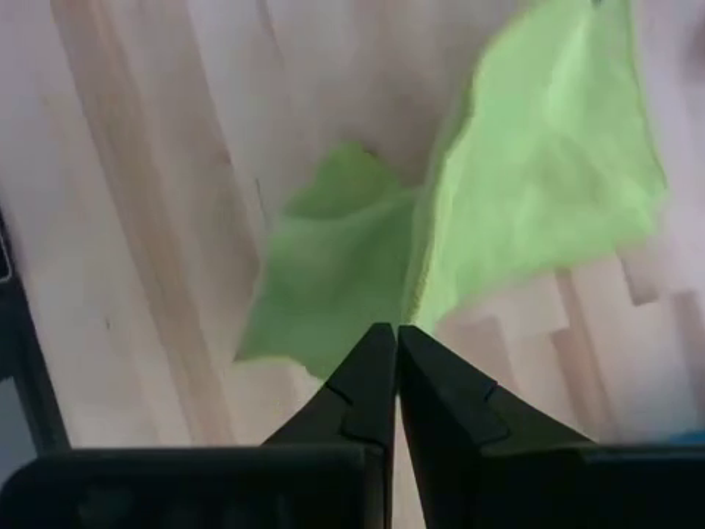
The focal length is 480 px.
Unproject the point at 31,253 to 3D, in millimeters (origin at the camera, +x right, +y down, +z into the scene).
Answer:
(-192, -6, 289)

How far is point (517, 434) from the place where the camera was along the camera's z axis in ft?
0.20

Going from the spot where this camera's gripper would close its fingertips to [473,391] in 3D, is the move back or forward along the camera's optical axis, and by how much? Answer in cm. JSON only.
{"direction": "back", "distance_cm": 3.6}

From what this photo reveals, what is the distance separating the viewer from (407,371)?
8.8 cm

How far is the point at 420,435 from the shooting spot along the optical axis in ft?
0.28

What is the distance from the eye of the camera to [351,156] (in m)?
0.29

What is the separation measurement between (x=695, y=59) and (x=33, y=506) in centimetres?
38.3

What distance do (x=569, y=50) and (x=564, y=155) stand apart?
0.06 metres

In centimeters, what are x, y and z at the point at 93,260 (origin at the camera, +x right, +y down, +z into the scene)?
(-15.6, -0.2, 29.0)

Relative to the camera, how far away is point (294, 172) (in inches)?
11.45

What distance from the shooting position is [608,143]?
11.27 inches

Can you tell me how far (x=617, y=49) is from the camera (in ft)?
0.93

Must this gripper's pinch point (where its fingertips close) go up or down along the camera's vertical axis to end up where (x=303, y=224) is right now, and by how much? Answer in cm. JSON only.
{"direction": "up", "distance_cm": 4.3}

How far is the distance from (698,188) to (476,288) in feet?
0.52

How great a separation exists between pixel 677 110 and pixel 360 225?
217mm

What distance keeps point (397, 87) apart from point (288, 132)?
0.237ft

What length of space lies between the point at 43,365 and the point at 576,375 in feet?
1.08

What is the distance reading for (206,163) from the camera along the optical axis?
0.951 ft

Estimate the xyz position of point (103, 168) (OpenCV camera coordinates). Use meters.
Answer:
(-0.149, -0.058, 0.289)

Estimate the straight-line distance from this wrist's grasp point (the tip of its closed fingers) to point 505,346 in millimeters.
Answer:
207

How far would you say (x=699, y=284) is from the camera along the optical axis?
29.6 centimetres

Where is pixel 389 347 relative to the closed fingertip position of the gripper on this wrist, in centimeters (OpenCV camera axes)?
(-0.7, -0.3, -1.8)
